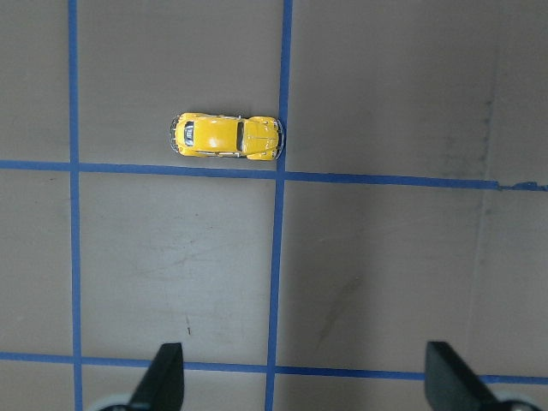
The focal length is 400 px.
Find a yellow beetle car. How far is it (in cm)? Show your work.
Position in the image: (199, 134)
Edges: (226, 157), (228, 116)
Apparent size = √((228 - 226)² + (157 - 116)²) = 41 px
Actual size ≈ 4.4 cm
Distance = focal length × actual size / apparent size = 400 × 4.4 / 41 = 42.9 cm
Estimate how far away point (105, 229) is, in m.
0.47
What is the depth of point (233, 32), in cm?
44.4
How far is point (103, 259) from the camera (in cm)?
47.9
